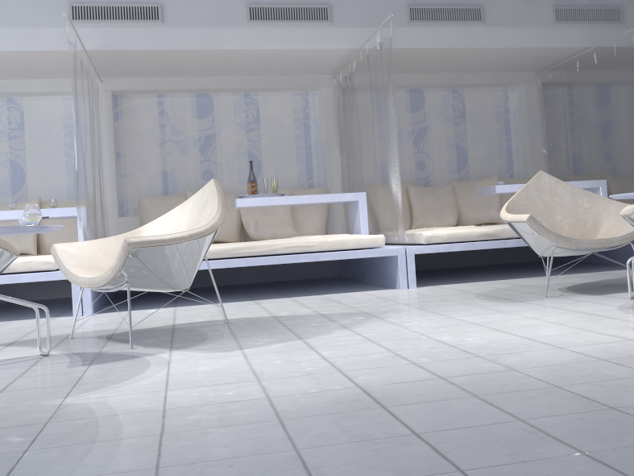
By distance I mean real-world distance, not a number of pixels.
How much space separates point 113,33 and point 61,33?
1.30 feet

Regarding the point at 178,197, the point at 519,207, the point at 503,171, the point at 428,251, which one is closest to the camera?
the point at 519,207

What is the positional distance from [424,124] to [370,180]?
181 cm

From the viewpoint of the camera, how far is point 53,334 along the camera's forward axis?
380 centimetres

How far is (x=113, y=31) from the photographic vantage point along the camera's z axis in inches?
225

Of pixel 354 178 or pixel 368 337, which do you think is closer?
pixel 368 337

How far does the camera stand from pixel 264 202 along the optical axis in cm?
571

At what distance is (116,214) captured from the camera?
6684 mm

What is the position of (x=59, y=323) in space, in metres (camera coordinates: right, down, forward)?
(-1.54, 0.51, 4.36)

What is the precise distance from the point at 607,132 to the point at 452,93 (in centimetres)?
178

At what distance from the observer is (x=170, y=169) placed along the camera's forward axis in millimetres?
6970

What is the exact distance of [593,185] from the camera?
6.24 metres

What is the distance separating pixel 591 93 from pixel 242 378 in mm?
5332

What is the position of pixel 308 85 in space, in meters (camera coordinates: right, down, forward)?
(-0.09, -1.51, 7.02)

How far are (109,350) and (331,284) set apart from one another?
10.3ft

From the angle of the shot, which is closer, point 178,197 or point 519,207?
point 519,207

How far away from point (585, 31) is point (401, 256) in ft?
10.2

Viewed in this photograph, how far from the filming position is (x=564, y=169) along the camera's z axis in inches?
277

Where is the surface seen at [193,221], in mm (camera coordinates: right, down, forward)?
(-631, -86, 3683)

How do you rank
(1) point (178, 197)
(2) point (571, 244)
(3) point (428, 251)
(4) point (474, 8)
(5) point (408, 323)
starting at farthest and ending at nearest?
(1) point (178, 197), (4) point (474, 8), (3) point (428, 251), (2) point (571, 244), (5) point (408, 323)

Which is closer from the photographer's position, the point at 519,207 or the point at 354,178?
the point at 519,207

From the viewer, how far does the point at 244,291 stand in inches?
232

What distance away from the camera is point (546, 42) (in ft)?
21.0
